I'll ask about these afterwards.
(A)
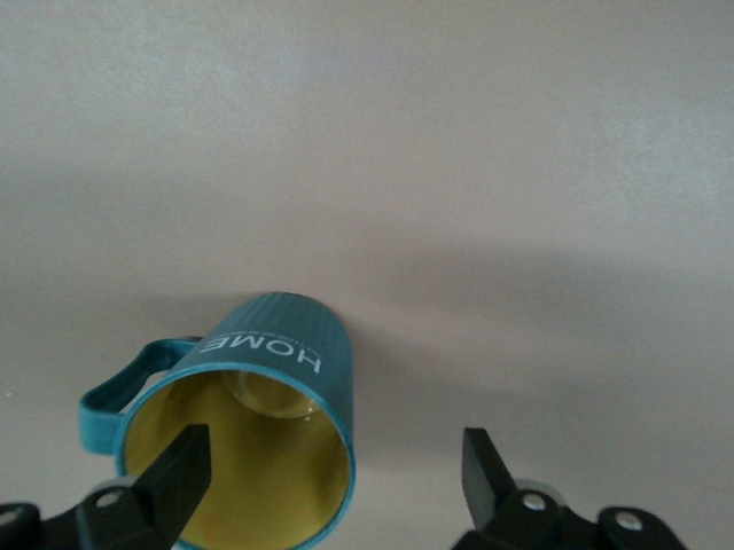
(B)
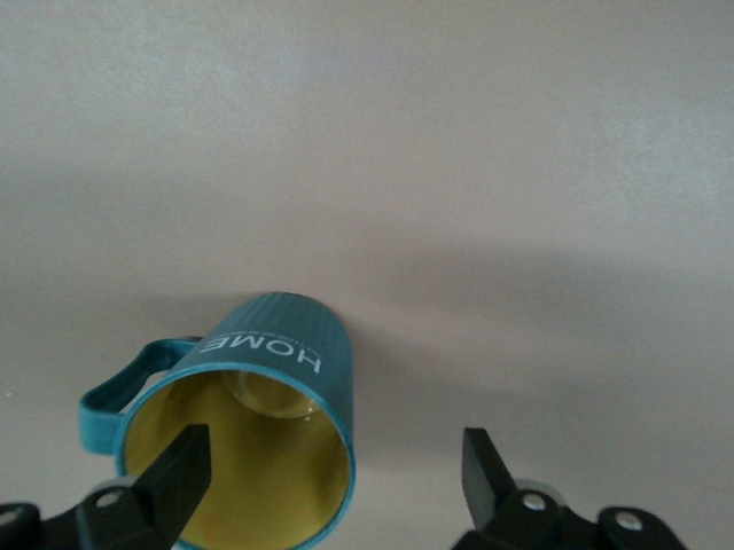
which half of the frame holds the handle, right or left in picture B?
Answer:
left
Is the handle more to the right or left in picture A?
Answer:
left
